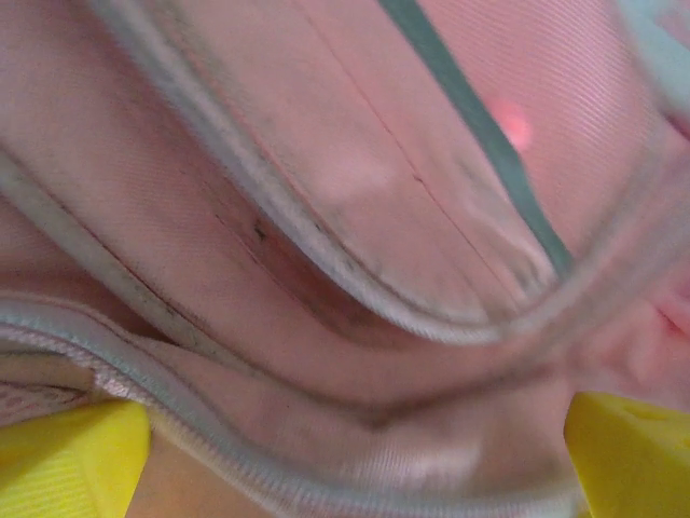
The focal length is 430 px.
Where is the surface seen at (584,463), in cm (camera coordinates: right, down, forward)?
(5.0, 4.3, 8.7)

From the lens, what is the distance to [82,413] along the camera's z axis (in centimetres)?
8.1

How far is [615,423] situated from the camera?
0.077 meters

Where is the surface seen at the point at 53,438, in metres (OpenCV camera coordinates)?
(-0.050, 0.031, 0.071)

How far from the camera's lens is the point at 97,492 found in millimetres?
79

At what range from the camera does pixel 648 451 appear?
6.9cm

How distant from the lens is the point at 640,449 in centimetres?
7.1

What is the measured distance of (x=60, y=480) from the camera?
0.070 metres

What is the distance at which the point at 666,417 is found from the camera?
77mm

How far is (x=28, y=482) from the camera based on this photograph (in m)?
0.063

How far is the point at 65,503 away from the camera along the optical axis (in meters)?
0.071
